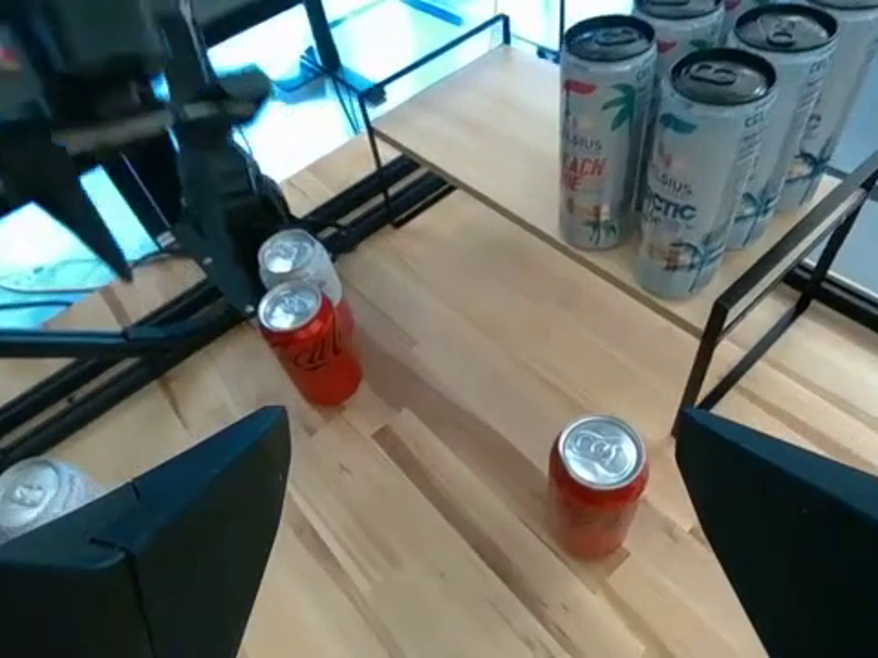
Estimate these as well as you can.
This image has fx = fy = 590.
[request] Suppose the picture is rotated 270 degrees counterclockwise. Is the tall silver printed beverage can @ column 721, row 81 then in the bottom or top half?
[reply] bottom
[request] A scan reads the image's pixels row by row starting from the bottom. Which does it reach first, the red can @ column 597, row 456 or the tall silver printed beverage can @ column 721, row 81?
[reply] the red can
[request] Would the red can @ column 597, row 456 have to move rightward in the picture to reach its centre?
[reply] no
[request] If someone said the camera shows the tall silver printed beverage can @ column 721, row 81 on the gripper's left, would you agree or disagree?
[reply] disagree
